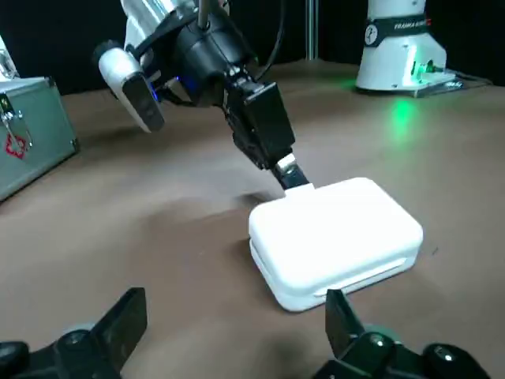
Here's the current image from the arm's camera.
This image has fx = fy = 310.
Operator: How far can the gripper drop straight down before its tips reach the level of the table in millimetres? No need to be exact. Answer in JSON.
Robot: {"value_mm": 47}
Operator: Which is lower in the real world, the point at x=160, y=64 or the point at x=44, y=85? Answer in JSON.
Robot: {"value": "point at x=44, y=85"}
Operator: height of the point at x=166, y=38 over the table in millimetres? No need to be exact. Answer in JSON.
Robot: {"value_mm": 161}
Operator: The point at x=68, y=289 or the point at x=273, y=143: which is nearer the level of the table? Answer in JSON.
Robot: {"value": "point at x=68, y=289"}
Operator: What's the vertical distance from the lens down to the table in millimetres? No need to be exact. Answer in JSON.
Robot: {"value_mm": 168}
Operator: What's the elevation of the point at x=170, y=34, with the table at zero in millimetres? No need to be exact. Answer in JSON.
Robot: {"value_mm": 163}
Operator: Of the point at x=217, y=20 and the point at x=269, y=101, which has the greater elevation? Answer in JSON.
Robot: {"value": "point at x=217, y=20"}
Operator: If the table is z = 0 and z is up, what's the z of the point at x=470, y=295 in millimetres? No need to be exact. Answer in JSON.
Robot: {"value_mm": 0}
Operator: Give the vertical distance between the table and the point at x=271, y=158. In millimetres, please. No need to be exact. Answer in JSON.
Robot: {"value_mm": 67}
